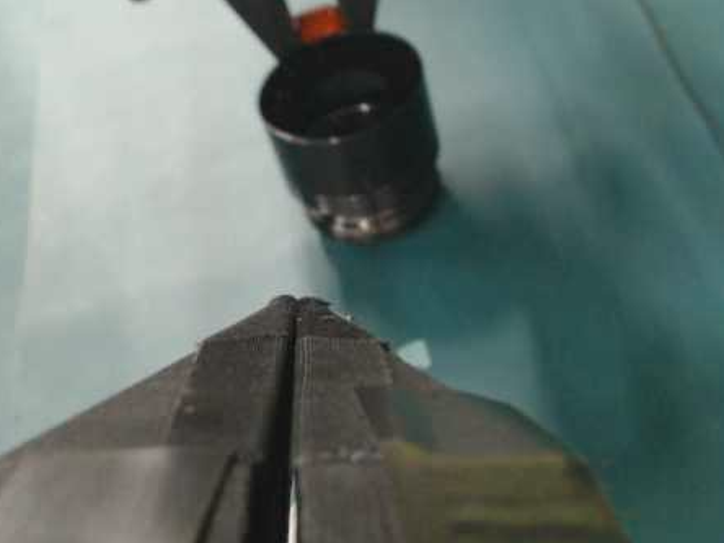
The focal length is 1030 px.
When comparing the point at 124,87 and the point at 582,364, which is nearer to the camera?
the point at 582,364

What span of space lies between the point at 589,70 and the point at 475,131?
0.066m

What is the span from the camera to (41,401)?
1.529 feet

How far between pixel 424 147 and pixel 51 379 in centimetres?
20.5

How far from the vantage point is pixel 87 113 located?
60.8 cm

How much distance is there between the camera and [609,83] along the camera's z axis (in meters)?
0.507

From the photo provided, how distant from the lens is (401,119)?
398 millimetres

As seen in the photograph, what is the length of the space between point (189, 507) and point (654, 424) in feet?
1.123

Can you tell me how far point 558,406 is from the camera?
394 mm

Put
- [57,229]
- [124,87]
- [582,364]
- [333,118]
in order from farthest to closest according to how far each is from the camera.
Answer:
[124,87]
[57,229]
[333,118]
[582,364]

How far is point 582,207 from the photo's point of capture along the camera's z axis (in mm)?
458

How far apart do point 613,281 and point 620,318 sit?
0.065 ft

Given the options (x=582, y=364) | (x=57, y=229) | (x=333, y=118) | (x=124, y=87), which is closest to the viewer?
(x=582, y=364)

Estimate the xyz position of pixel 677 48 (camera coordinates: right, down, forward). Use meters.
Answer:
(0.156, -0.111, 0.511)

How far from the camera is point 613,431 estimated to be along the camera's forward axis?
0.381 metres

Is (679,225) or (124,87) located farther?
(124,87)

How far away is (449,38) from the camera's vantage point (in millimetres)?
564

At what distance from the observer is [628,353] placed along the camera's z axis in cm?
40.2

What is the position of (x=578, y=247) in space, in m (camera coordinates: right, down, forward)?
(0.093, -0.011, 0.444)

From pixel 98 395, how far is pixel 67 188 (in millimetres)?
153

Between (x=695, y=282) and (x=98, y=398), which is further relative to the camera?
(x=98, y=398)

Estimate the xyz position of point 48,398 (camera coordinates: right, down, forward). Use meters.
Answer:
(-0.145, 0.059, 0.466)

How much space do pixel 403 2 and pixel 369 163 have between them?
0.733 ft
